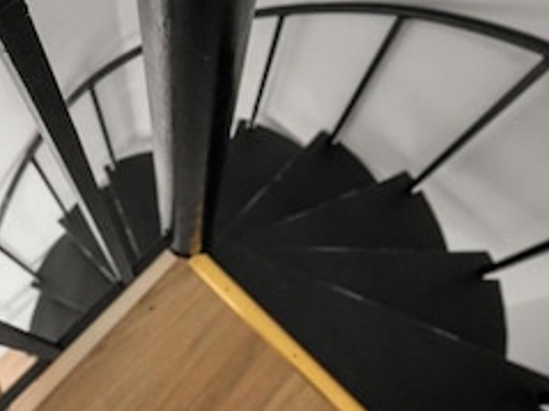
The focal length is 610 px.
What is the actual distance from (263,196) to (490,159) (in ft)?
2.59

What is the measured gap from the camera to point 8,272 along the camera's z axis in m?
3.53

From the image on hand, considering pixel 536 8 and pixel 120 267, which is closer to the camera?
pixel 120 267

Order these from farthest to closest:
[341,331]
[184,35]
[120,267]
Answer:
[341,331] → [120,267] → [184,35]

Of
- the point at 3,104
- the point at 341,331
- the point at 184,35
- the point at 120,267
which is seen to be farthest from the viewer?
the point at 3,104

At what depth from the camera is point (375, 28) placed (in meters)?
2.03

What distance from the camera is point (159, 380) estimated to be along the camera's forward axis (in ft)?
3.66

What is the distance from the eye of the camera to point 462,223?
250cm

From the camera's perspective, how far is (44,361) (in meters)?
1.09

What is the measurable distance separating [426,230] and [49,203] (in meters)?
2.14

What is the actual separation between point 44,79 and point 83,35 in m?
2.05

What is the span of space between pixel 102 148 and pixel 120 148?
8.2 inches

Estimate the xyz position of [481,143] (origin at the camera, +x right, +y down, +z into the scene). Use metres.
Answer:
(0.65, -0.21, 2.09)

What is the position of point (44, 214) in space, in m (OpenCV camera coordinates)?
(-1.33, 0.05, 3.41)

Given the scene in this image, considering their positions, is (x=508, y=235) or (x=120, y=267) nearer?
(x=120, y=267)

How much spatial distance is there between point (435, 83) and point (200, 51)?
1.57m

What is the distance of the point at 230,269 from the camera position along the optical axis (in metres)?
1.26

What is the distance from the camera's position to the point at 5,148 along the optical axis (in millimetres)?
2485

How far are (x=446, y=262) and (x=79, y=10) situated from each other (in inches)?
62.1

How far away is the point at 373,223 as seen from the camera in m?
2.19

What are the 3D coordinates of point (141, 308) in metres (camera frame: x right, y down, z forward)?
(-0.26, 0.19, 1.17)

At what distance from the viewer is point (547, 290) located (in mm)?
2292

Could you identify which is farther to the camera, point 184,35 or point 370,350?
point 370,350
